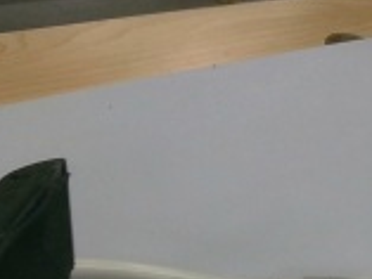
What's the distance to the spot at pixel (72, 60) from the camera position? Give it in cm. Return JSON.
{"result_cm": 33.5}

What's the distance from my viewpoint to the spot at pixel (316, 273)? Give it in cm. Return JSON.
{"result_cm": 21.7}

Taking depth into account, what's the distance between the spot at pixel (349, 171) and the spot at pixel (339, 5)? Give it in cm. Return JSON.
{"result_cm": 23.9}

I'd like to know the distance between the spot at pixel (242, 218) and the spot at pixel (316, 273). Give it in cm. Return JSON.
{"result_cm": 4.0}

